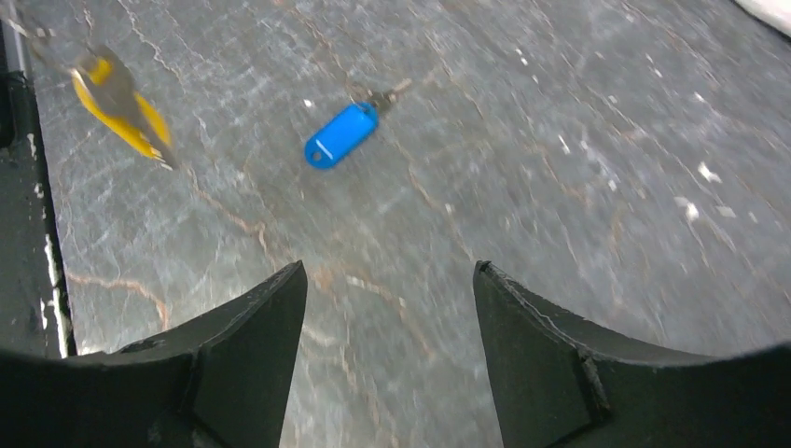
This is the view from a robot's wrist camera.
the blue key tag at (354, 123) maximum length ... 4.9 centimeters
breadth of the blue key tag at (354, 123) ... 2.1 centimeters
